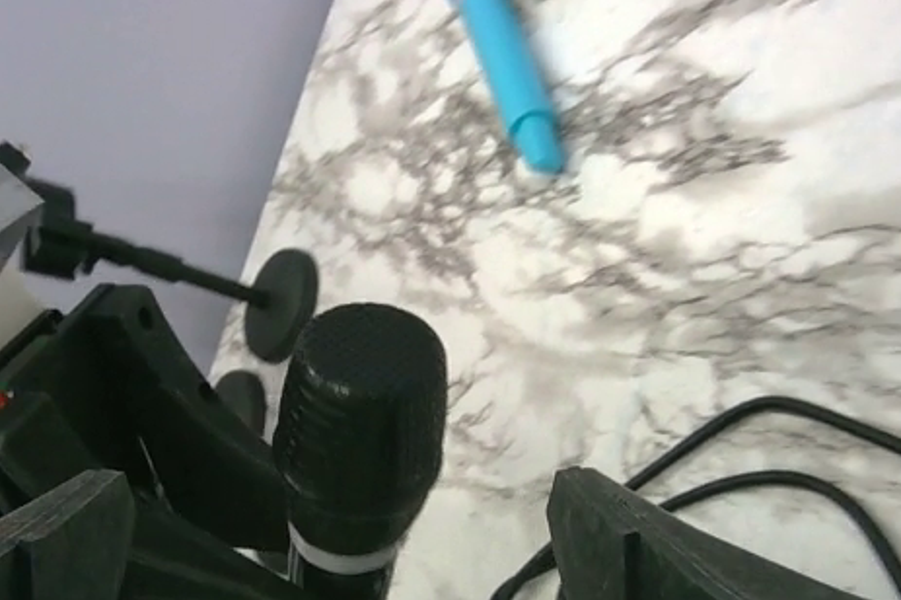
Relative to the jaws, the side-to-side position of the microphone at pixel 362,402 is 5 mm to the right.
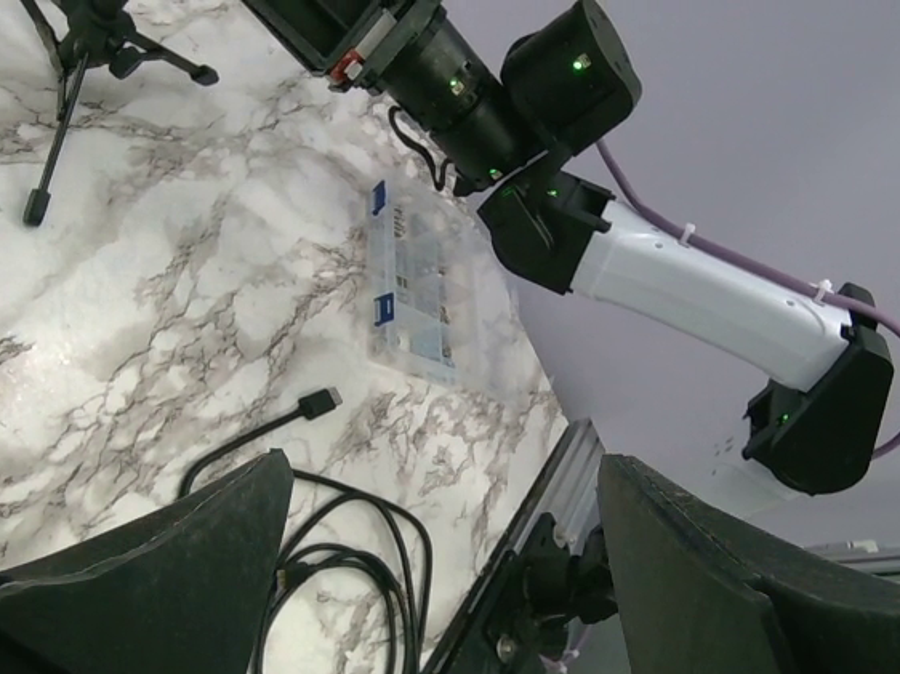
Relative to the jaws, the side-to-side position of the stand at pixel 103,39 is 216 mm to the left.
